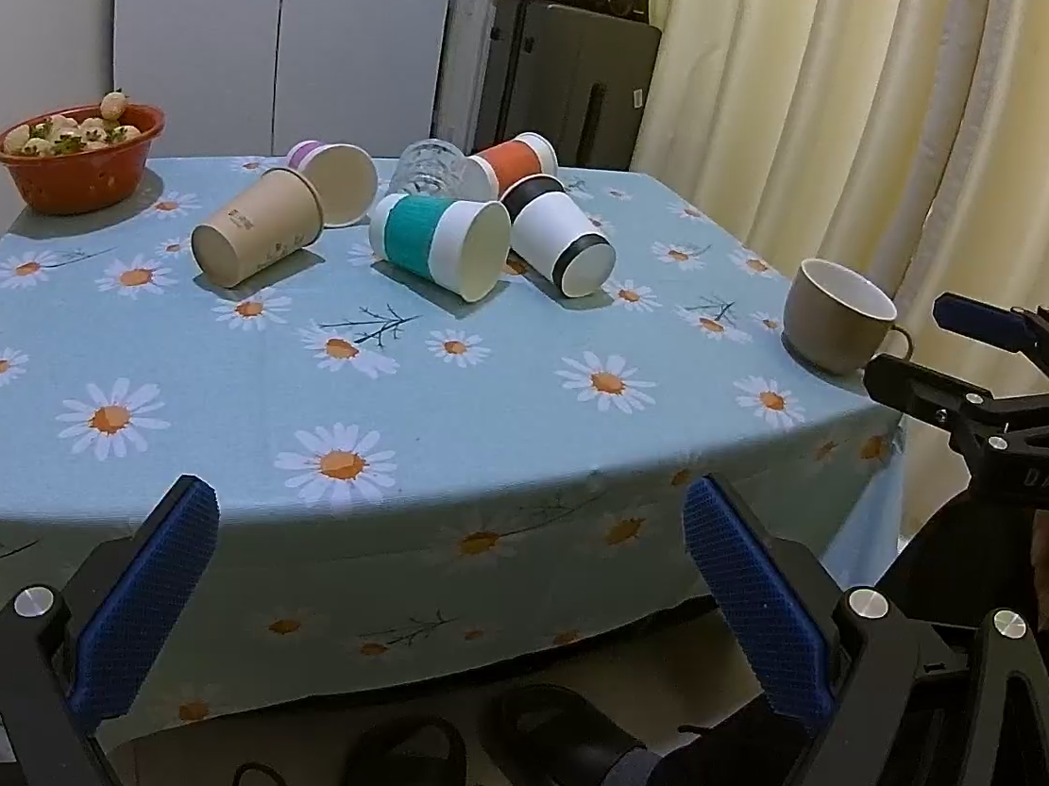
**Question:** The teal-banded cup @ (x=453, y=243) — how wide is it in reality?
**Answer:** 2.5 inches.

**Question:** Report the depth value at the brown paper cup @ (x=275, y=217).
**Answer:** 15.8 inches.

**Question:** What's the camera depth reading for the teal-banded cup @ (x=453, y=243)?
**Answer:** 15.6 inches.

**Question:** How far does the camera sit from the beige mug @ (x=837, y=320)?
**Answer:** 15.4 inches.

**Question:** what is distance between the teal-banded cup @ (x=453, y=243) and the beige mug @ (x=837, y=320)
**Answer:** 12.1 inches.

